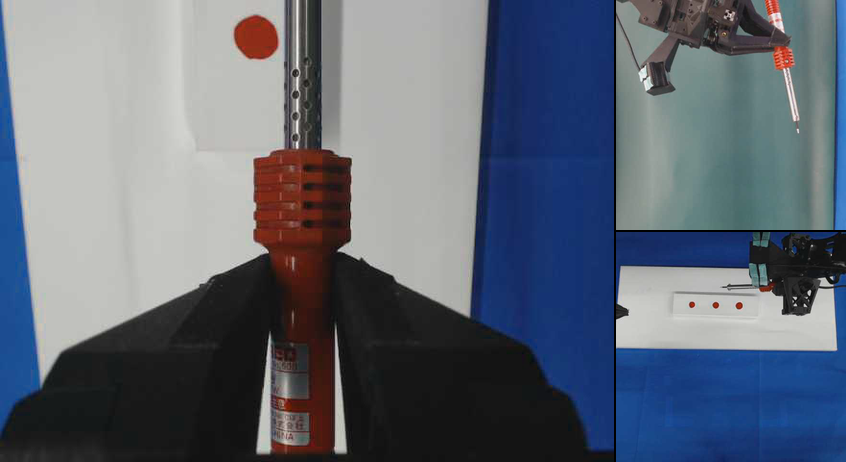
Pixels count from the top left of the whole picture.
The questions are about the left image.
Q: Out of the ribbed collar at <302, 197> and the point at <61, 406>, which is closer in?
A: the point at <61, 406>
Q: what depth is the point at <62, 70> at
A: about 286 millimetres
Q: How much distance lies between the point at <466, 28> and the ribbed collar at <302, 197>, point to point?
A: about 195 millimetres
Q: Compare the depth of the point at <87, 101> and the point at <478, 364>; which is closer to the camera?
A: the point at <478, 364>
Q: What is the direct line distance between the point at <87, 101> and the point at <593, 322>?
A: about 287 millimetres
Q: What is the distance between the camera and the point at <593, 322>?
A: about 343 millimetres
Q: How far is the point at <542, 68> from where the picture was taken?
A: about 306 millimetres
